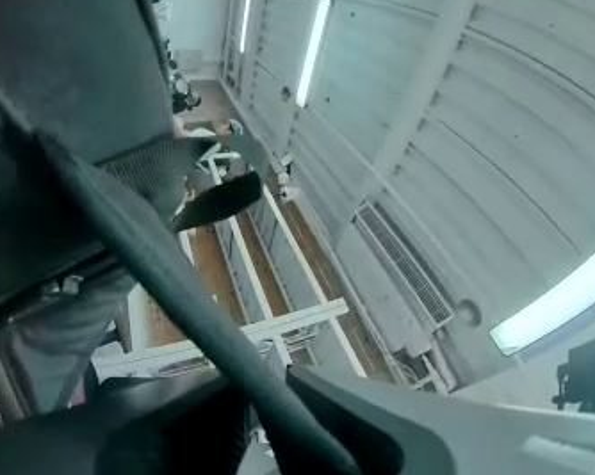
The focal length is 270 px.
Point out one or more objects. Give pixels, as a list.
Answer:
- thin black webbing strap (164, 278)

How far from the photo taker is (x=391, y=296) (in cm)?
236.8

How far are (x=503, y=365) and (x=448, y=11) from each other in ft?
8.734

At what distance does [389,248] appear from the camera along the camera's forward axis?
7.852ft

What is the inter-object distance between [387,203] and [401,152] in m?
0.553

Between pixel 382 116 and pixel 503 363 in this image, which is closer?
pixel 503 363

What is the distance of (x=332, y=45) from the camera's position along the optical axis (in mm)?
2896

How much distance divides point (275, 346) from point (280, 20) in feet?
15.756

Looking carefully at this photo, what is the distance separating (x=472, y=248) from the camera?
194.5 cm

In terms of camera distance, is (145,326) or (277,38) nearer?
(145,326)

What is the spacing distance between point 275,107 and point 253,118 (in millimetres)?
622

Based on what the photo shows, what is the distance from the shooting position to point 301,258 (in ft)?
7.213

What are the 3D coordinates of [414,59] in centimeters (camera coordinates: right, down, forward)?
(105.1, -155.3, 203.3)

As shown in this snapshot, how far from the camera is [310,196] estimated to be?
398.5 centimetres

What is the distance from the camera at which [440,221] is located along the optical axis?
2.178m

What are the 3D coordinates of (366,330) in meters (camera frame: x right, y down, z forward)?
(0.707, 0.944, 2.653)

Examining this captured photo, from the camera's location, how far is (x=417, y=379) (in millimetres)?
2136

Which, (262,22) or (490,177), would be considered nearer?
(490,177)
